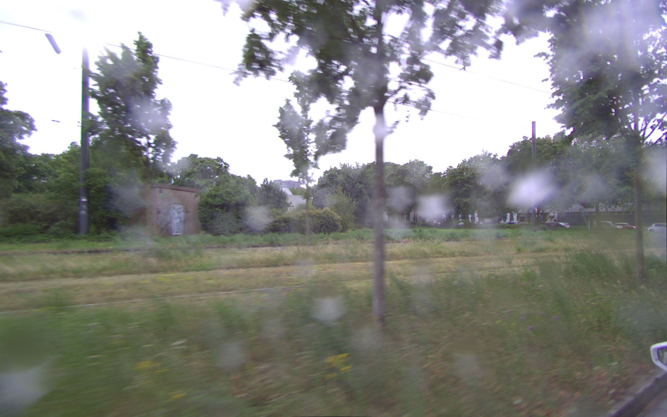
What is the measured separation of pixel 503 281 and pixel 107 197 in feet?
73.5

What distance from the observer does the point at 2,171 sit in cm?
2073

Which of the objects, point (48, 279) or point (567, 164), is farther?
point (567, 164)

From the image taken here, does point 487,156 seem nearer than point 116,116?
No

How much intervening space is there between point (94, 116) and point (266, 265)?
6.55 metres

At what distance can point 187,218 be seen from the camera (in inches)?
981

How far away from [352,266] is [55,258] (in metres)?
8.31

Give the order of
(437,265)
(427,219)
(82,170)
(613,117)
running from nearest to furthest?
1. (613,117)
2. (437,265)
3. (82,170)
4. (427,219)

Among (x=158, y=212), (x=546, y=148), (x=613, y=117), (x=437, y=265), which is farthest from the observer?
(x=546, y=148)

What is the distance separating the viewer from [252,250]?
12781 millimetres

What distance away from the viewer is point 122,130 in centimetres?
1110

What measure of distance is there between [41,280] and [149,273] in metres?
2.19

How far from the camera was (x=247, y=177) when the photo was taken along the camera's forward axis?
50.8 meters

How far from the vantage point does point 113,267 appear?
31.3ft

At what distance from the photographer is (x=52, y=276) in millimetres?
8389

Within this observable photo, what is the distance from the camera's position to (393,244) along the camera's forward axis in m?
15.0

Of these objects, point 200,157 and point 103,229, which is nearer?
point 103,229

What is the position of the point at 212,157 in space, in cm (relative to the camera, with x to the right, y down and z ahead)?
(-1255, -525, 3484)

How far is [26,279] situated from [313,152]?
382 inches

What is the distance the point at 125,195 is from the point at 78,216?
299 cm

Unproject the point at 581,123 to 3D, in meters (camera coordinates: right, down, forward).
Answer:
(5.61, -1.92, 7.83)

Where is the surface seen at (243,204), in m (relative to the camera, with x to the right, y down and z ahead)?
(-6.67, -0.49, 24.58)

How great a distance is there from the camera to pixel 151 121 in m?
11.3
